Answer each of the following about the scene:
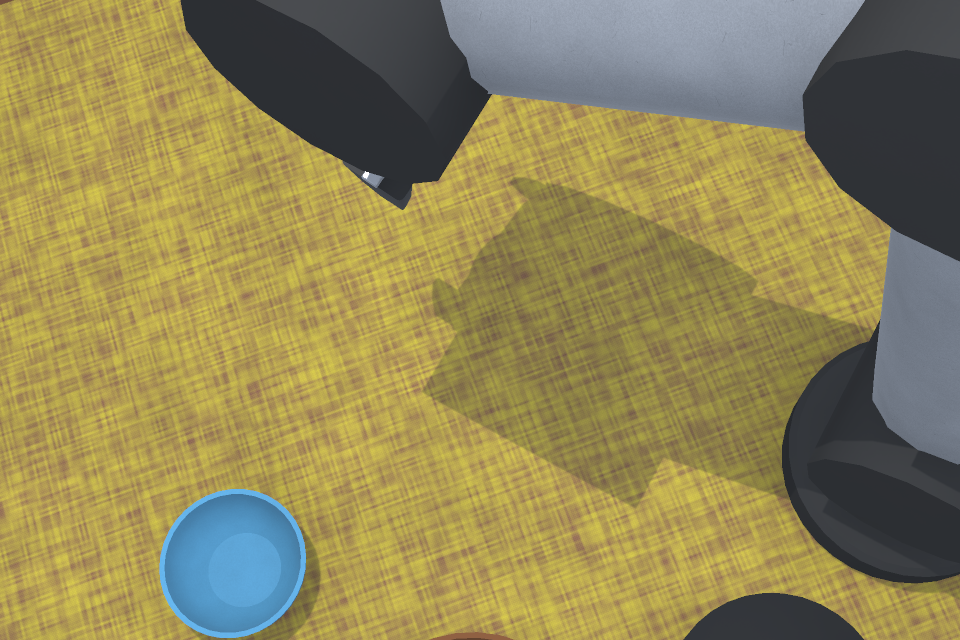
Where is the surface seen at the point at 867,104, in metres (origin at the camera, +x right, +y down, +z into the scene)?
(0.104, -0.058, 0.360)

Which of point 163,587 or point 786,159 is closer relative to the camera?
point 163,587

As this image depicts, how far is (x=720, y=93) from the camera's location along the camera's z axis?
1.319ft

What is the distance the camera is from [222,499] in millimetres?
782

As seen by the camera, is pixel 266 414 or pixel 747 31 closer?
pixel 747 31

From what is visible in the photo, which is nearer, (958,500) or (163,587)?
(958,500)

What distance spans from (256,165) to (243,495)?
0.228 meters

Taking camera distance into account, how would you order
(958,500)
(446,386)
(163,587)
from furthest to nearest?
(446,386)
(163,587)
(958,500)

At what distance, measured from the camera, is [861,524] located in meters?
0.747

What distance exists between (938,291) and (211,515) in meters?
0.465

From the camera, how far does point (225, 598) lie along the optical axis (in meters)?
0.788

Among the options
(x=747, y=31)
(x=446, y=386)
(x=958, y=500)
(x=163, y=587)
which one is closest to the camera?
(x=747, y=31)

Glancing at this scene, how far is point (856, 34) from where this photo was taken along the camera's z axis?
350mm

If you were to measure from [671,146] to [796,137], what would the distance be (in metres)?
0.080

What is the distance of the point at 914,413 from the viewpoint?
59.4 centimetres

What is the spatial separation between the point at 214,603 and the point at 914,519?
395 mm

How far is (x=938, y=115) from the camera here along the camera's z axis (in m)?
0.347

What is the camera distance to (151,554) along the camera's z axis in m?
0.804

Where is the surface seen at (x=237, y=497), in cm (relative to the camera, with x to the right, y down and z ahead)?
(-14.1, 10.3, 78.2)

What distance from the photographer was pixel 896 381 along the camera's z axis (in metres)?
0.583

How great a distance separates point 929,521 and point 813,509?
101mm

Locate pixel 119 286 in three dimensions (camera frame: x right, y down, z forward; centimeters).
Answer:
(-23.1, -2.1, 86.0)

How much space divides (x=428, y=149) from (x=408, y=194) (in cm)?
20.6
